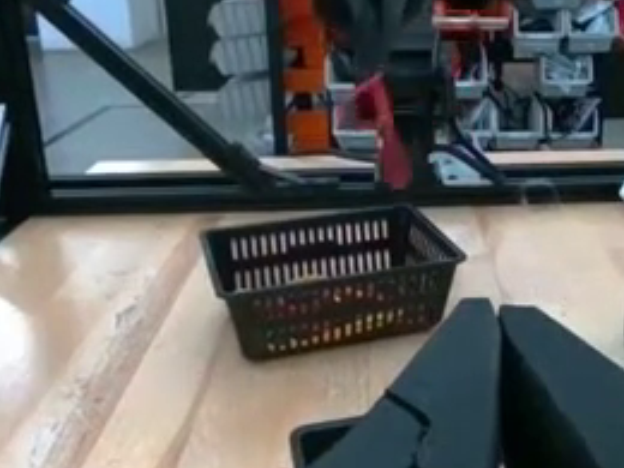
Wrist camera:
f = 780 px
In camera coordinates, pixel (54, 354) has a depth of twenty inches.
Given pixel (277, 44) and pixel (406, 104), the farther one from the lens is pixel (277, 44).
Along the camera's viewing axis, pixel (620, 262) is twenty-three inches out.
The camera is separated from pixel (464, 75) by eighty-nine inches.
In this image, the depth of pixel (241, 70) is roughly one hundred eight inches.
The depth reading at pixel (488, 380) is three inches.
